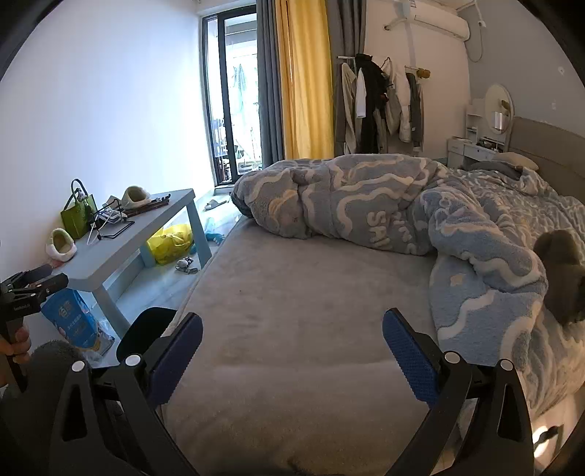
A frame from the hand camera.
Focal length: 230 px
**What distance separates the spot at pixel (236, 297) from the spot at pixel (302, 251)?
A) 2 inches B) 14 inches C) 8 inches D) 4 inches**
C)

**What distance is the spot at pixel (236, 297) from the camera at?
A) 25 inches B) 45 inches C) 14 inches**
C)

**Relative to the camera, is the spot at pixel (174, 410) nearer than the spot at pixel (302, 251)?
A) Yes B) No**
A)

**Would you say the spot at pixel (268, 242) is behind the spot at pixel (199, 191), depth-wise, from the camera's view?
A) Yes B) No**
B)

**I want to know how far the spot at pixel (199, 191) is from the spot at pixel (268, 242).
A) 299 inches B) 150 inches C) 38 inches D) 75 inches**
D)

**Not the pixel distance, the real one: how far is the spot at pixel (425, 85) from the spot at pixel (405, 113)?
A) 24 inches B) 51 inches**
A)

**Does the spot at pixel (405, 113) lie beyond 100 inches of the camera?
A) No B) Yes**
A)

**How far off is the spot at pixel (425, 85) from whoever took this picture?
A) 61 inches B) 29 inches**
A)

